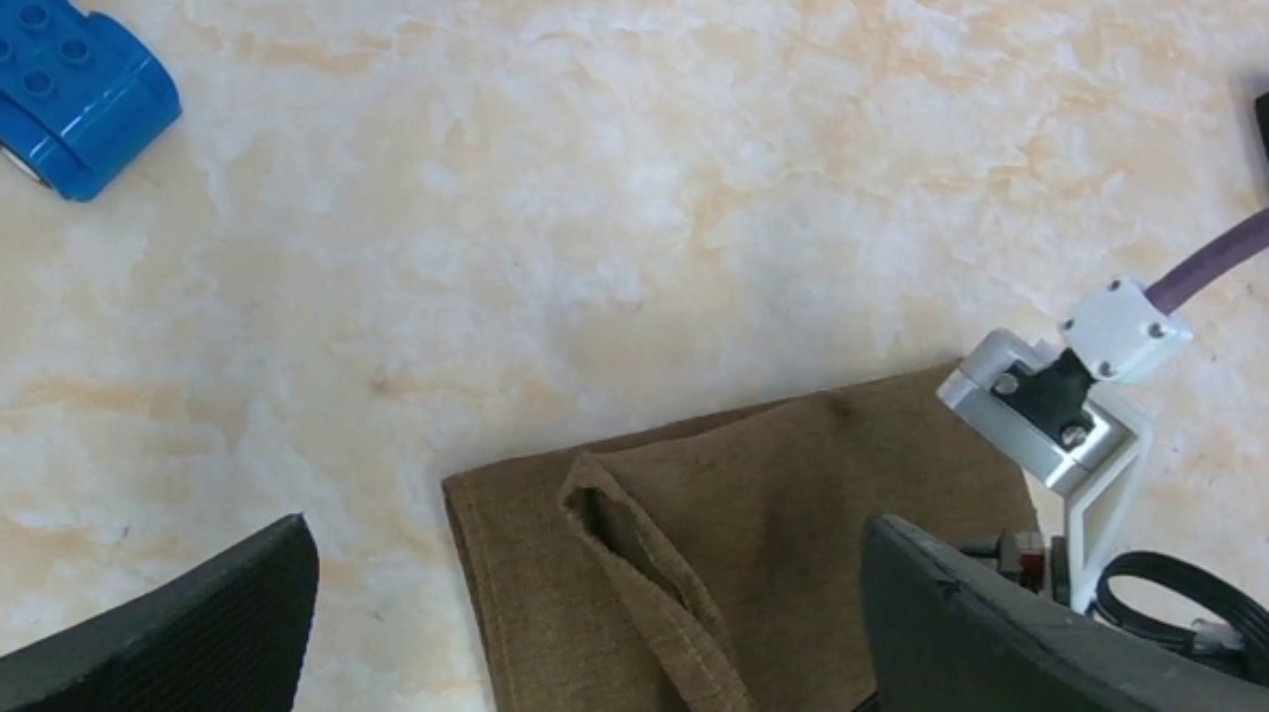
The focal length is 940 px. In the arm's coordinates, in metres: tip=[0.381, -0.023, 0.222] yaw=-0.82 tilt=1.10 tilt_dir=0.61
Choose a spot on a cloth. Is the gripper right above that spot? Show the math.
Cloth: at (657, 544)
Where the gripper would land: (443, 588)
Offset right in the picture ≈ 0.068 m
Offset up in the picture ≈ 0.014 m
Picture right, in the arm's axes = (cos(yaw), sin(yaw)) = (cos(-0.82), sin(-0.82)) = (0.682, -0.731)
Picture up, in the arm's axes = (-sin(yaw), cos(yaw)) = (0.731, 0.682)
Move = offset right × picture right + offset up × picture up = 0.068 × (0.682, -0.731) + 0.014 × (0.731, 0.682) = (0.057, -0.040) m
New position = tip + move = (0.381, -0.023) + (0.057, -0.040) = (0.438, -0.063) m
Length of the move = √(0.057² + (-0.040)²) = 0.070 m
Lined up (within 0.02 m)? 0.070 ≥ 0.02, so no
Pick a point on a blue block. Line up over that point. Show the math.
Blue block: at (65, 91)
Where the gripper would land: (443, 588)
Offset right in the picture ≈ -0.132 m
Offset up in the picture ≈ 0.156 m
Picture right, in the arm's axes = (cos(yaw), sin(yaw)) = (cos(-0.82), sin(-0.82)) = (0.682, -0.731)
Picture up, in the arm's axes = (-sin(yaw), cos(yaw)) = (0.731, 0.682)
Move = offset right × picture right + offset up × picture up = -0.132 × (0.682, -0.731) + 0.156 × (0.731, 0.682) = (0.024, 0.203) m
New position = tip + move = (0.381, -0.023) + (0.024, 0.203) = (0.405, 0.180) m
Length of the move = √(0.024² + 0.203²) = 0.204 m
Lined up before the move (within 0.02 m)? 0.204 ≥ 0.02, so no
